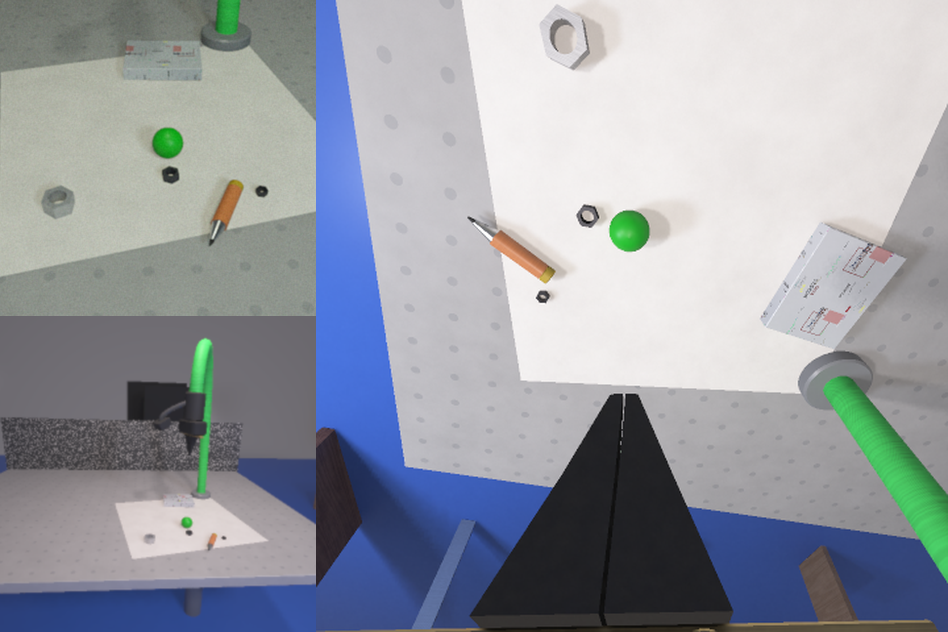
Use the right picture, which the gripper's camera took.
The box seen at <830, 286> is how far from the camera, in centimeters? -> 33.7 cm
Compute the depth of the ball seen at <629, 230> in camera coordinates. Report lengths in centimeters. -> 29.6 cm
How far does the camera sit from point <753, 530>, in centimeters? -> 183.5 cm
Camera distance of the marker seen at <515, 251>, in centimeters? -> 33.2 cm
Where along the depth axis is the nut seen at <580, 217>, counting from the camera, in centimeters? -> 32.2 cm
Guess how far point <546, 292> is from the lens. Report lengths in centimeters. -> 36.9 cm
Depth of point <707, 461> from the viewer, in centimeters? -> 52.4 cm
